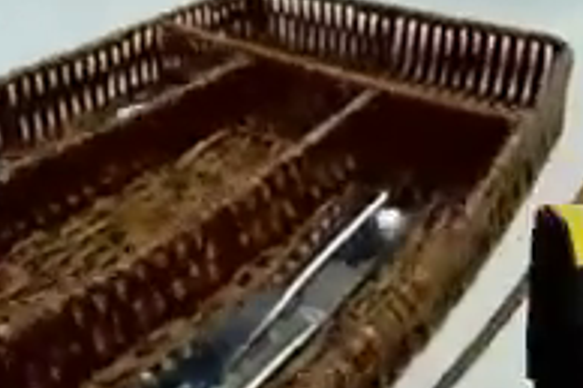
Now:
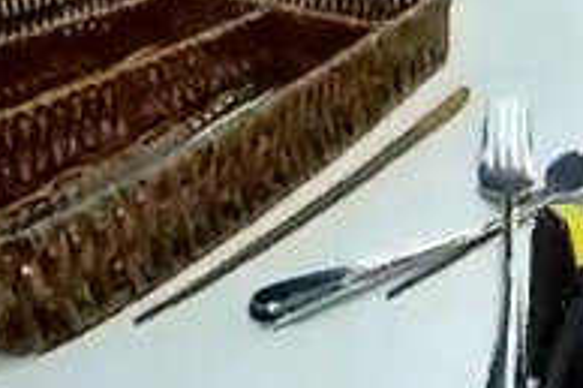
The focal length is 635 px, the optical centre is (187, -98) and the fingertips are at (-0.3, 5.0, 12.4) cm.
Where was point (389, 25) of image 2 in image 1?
[526, 118]
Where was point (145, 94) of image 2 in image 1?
[241, 223]
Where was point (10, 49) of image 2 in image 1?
[55, 160]
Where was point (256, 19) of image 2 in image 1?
[363, 107]
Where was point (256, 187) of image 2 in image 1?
[400, 352]
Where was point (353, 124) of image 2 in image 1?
[489, 242]
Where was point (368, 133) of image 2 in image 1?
[501, 244]
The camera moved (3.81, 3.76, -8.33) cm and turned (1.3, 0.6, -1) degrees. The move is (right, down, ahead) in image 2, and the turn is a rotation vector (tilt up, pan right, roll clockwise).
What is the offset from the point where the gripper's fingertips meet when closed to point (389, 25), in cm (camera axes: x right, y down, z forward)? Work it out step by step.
Same point in image 1: (526, 118)
Lens distortion: too large to triangulate
Estimated depth ≈ 32.2 cm
Right of the camera ≈ 10.7 cm
Down from the camera ≈ 6.5 cm
From the fingertips = (right, down, depth) - fingertips = (10.7, 6.5, 32.2) - (-0.3, 5.0, 12.4) = (11.0, 1.5, 19.8) cm
Between the fingers? no
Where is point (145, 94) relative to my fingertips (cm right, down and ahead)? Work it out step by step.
Same point in image 1: (241, 223)
Lens distortion: too large to triangulate
Estimated depth ≈ 31.1 cm
Right of the camera ≈ -2.1 cm
Down from the camera ≈ 9.7 cm
From the fingertips = (right, down, depth) - fingertips = (-2.1, 9.7, 31.1) - (-0.3, 5.0, 12.4) = (-1.8, 4.7, 18.7) cm
Between the fingers? no
